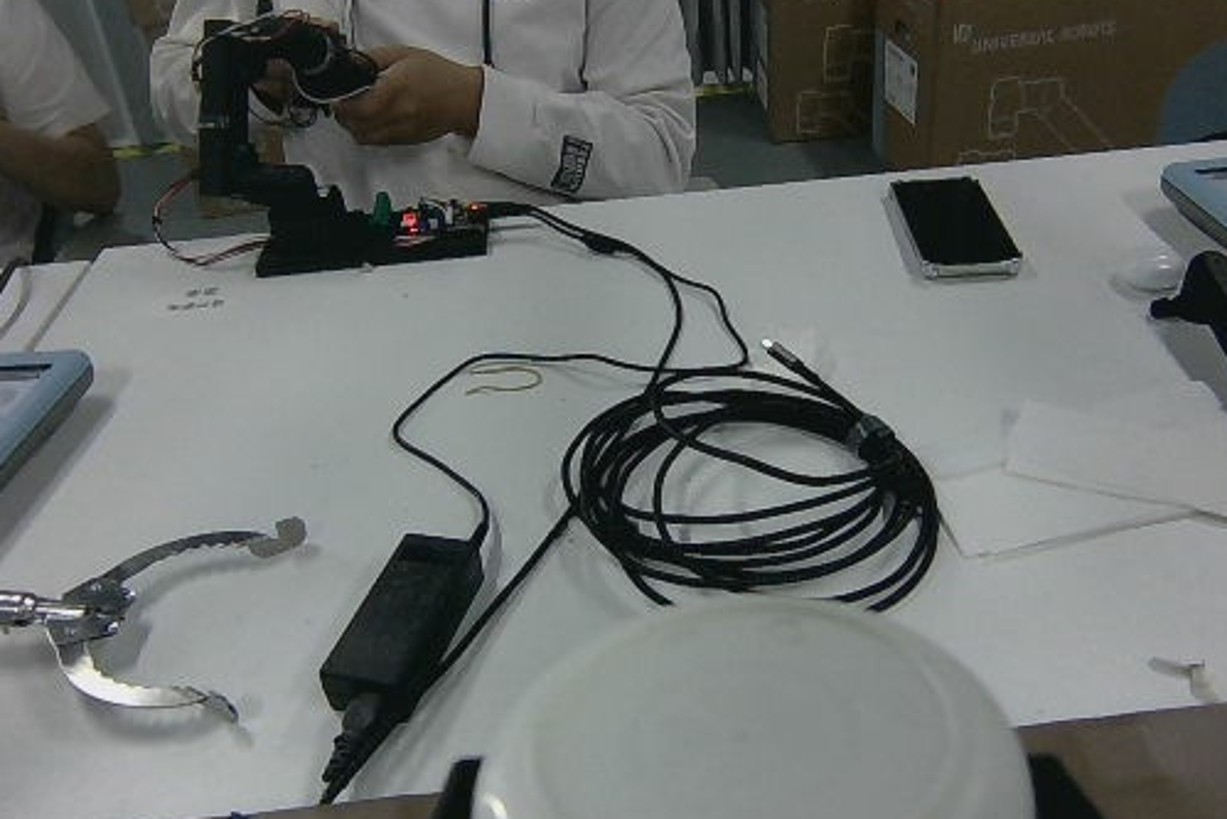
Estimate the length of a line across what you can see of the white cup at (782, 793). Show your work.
Actual size ≈ 5.7 cm
Opposite edges: (475, 793), (1031, 793)
Apparent size = 1031 − 475 = 556 px
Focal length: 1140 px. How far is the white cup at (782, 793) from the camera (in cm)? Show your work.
Depth = focal length × actual size / apparent size = 1140 × 5.7 / 556 = 11.7 cm
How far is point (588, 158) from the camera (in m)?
1.22
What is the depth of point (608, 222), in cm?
102.0
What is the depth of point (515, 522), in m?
0.70
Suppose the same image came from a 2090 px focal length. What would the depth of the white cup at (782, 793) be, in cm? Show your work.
Depth = focal length × actual size / apparent size = 2090 × 5.7 / 556 = 21.4 cm
